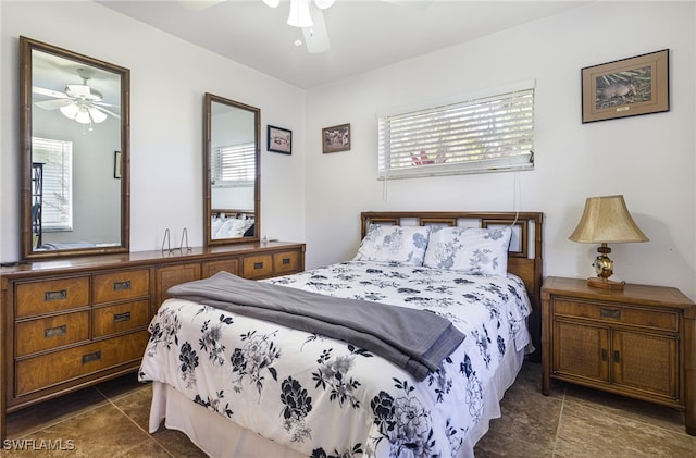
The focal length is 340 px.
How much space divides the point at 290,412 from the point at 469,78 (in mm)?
2856

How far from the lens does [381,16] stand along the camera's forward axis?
253cm

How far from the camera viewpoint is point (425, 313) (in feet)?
4.42

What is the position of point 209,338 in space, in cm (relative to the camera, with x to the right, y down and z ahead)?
(-60, 47, 148)

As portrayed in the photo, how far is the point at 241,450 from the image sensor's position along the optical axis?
1401 mm

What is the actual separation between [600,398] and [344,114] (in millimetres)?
3203

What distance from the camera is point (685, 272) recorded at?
2.11 m

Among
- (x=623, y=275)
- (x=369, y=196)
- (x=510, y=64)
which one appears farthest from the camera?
(x=369, y=196)

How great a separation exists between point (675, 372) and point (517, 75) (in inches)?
86.0

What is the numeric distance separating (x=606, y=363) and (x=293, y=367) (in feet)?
6.15

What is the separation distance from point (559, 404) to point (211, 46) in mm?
3700

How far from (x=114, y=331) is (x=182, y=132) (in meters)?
1.65

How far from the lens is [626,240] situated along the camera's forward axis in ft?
6.48

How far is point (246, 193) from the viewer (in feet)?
11.0

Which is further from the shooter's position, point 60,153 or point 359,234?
point 359,234

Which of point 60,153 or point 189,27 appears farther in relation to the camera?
point 189,27

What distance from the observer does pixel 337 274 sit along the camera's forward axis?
2371 mm

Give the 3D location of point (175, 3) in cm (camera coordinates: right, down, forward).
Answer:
(-119, -155, 236)

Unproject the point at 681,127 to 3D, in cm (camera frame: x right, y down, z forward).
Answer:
(205, -62, 211)

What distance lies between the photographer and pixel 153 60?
8.81 ft

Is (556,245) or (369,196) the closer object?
(556,245)

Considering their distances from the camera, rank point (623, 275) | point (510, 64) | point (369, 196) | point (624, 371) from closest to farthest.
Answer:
point (624, 371), point (623, 275), point (510, 64), point (369, 196)

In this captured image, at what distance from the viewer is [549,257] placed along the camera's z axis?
2.56 metres
